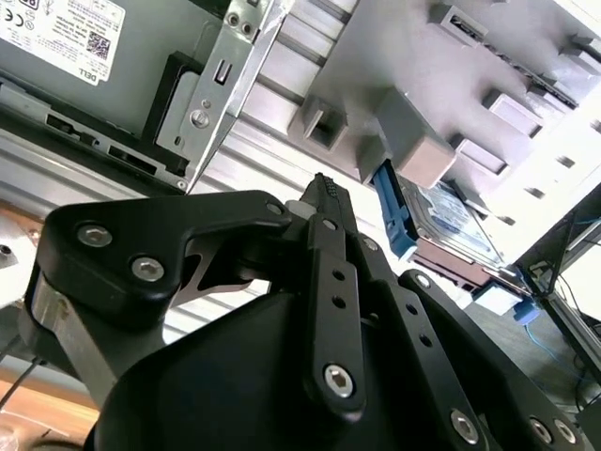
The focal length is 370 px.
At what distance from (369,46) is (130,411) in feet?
1.068

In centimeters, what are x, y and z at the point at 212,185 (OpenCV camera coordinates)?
(-9.3, -4.0, 39.8)

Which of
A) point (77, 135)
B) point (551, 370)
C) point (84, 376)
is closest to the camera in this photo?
point (84, 376)

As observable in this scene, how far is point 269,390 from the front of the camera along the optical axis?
0.217 ft

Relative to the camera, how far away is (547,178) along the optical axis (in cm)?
37.8

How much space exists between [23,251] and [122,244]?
446 millimetres

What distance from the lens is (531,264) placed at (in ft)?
4.489

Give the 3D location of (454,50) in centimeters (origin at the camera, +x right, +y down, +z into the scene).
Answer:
(13.1, -14.5, 31.1)

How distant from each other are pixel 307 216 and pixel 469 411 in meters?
0.080

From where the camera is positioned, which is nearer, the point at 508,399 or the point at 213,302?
the point at 508,399

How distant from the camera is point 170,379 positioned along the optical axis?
0.060 metres

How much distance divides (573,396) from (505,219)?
201.3 cm

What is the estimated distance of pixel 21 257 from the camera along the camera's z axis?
424 millimetres

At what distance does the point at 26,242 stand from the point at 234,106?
29.6cm

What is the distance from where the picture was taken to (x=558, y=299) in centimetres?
110.3

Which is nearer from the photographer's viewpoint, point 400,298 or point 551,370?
point 400,298

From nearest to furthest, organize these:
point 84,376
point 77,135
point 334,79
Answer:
point 84,376, point 77,135, point 334,79

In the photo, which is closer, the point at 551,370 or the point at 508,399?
the point at 508,399

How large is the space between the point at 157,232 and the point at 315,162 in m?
0.304

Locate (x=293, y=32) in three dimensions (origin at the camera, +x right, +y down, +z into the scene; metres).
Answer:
(-0.005, -0.163, 0.317)

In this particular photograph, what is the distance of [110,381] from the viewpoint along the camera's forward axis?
6.6 cm

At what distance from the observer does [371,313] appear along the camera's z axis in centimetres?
10.3

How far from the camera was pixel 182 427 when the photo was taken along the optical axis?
0.177 feet
